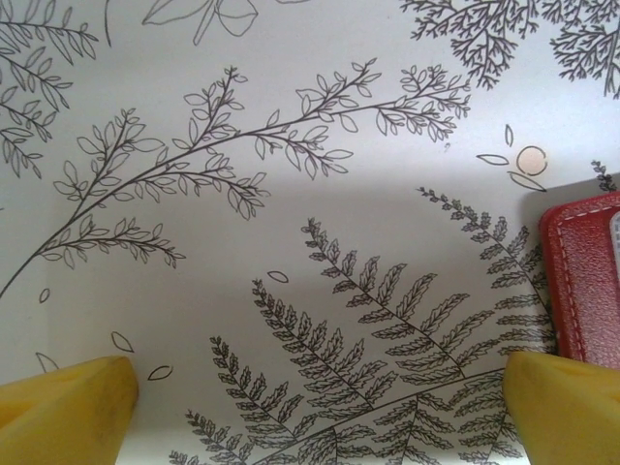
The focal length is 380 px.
Please say if the red card holder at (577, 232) is on the left or right of the tool. Reply in plain English. Answer: Relative to my fingers, the red card holder is on my right.
Quick check: fingertips to the red card holder, along the approach axis, how far? I need it in mm. Reply in plain English. Answer: Ignoring sideways offset, the red card holder is ahead of the fingertips along the gripper's pointing direction by 11 mm.
wrist camera vertical offset from the gripper's centerline to the red card holder
I need it in mm. Reply in plain English. Answer: In the gripper's own frame, the red card holder's up/down displacement from the approach line is 33 mm up.
